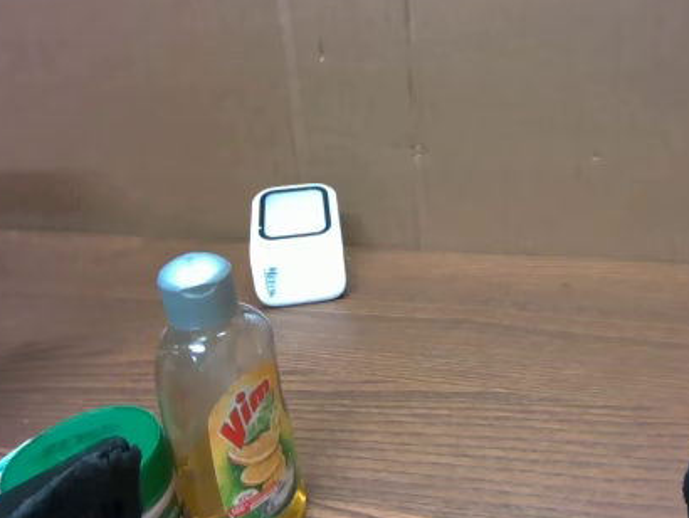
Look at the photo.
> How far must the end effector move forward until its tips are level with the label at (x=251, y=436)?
about 13.1 centimetres
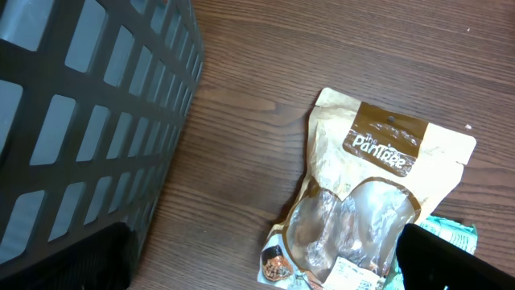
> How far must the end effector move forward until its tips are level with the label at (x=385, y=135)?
about 17.0 centimetres
